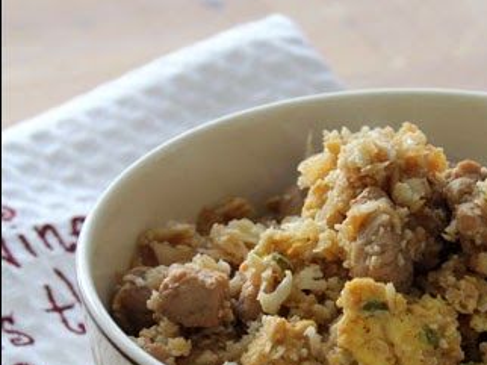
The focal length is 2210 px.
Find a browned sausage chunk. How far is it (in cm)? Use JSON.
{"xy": [377, 240], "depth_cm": 48.6}
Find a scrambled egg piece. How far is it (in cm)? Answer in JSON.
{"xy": [392, 343], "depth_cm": 48.0}
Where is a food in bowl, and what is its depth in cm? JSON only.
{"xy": [407, 291], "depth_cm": 49.7}
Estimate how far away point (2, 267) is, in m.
0.641
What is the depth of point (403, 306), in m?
0.484
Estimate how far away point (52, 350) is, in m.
0.624
